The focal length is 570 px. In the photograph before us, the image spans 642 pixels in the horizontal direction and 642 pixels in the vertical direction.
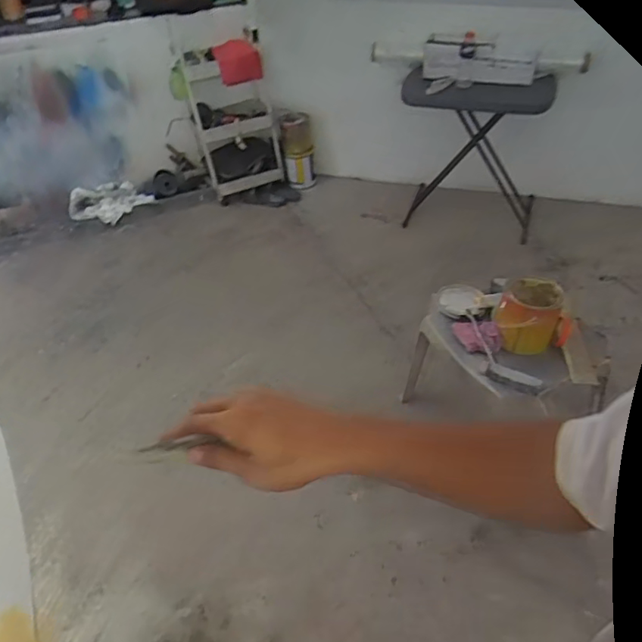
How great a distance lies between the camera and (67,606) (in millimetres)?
1552

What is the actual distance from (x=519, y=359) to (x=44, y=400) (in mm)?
1724

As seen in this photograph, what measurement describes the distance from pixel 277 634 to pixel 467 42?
2365mm

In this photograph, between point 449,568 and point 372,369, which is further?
point 372,369

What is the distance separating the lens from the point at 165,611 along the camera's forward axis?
1.57 metres

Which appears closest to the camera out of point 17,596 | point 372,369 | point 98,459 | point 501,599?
point 17,596

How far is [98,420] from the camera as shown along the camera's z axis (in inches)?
82.86

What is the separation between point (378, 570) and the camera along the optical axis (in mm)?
1628

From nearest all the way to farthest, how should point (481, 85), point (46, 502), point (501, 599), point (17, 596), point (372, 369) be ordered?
point (17, 596) < point (501, 599) < point (46, 502) < point (372, 369) < point (481, 85)

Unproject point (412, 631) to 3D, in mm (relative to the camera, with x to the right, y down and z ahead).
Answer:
(244, 830, 1511)

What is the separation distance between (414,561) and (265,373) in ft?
2.95

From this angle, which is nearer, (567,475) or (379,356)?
(567,475)

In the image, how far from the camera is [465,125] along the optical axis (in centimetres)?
256.4

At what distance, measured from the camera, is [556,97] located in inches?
98.11

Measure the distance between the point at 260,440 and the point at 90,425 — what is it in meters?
1.84

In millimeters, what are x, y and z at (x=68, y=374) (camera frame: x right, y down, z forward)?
(-1002, 212, 2246)

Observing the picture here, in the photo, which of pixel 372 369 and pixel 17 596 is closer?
pixel 17 596

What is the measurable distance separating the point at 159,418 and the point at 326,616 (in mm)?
972

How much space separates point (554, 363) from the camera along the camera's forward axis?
5.004 ft

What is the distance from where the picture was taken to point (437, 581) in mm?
1590

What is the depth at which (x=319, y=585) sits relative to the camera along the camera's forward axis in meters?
1.64

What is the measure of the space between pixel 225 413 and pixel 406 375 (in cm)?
166.2

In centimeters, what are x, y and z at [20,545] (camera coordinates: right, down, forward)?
(-23.1, 17.3, 43.5)
